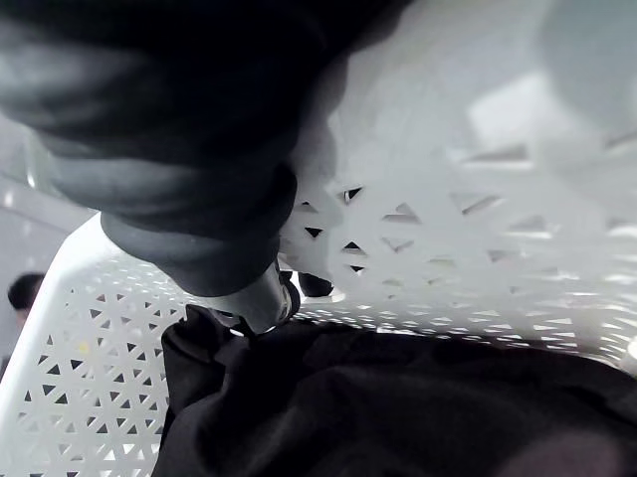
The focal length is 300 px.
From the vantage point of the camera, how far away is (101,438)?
7.28 inches

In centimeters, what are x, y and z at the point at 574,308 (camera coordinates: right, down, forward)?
(9.1, 2.0, 10.3)

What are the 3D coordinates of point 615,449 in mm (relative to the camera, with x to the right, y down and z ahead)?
(123, 81, 117)

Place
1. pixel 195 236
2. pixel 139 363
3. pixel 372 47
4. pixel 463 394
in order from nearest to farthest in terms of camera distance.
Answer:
pixel 372 47 < pixel 195 236 < pixel 463 394 < pixel 139 363

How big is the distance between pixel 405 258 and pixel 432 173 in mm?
37

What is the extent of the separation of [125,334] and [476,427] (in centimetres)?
21.1

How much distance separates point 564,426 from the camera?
0.127 metres

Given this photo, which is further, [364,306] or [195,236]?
[364,306]

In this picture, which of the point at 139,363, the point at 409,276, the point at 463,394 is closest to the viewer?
the point at 409,276

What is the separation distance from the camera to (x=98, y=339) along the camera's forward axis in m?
0.191

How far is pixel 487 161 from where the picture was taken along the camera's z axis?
5.8 cm

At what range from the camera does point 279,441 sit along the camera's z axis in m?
0.155

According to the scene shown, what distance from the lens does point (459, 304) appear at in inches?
4.76

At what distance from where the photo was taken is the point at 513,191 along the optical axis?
63 mm

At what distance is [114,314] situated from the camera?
0.198 meters

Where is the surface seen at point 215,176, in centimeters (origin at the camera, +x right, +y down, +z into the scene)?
(-1.7, -1.3, 5.3)

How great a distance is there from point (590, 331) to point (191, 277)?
5.76 inches

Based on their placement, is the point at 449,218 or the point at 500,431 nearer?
the point at 449,218

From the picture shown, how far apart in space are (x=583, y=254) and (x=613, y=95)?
0.157 ft

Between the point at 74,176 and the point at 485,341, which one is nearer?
the point at 74,176

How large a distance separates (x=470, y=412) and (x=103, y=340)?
216 millimetres

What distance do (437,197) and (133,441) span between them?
0.236 m

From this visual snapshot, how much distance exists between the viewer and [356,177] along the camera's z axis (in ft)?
0.229
